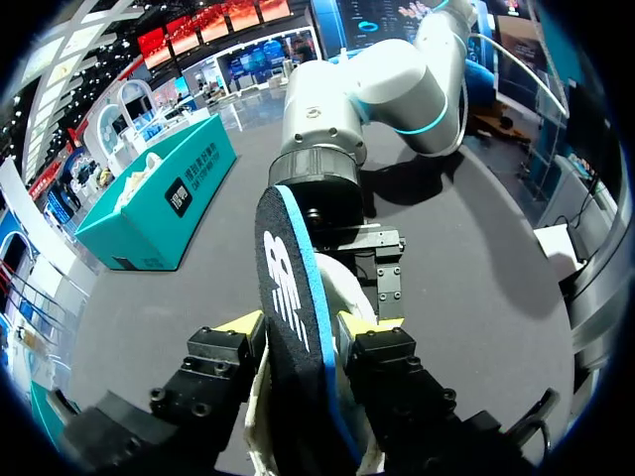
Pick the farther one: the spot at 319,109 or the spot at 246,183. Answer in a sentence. I'd go with the spot at 246,183.
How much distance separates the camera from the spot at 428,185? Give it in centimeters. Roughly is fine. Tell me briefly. Around 31 centimeters.
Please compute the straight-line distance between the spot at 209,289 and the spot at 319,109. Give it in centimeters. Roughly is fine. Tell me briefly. Roughly 26 centimeters in a straight line.
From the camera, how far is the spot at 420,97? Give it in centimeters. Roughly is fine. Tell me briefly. Roughly 17 centimeters.
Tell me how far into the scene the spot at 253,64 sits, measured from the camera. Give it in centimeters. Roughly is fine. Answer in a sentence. I'd say 460 centimeters.
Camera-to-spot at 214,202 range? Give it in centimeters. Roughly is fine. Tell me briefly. About 40 centimeters from the camera.
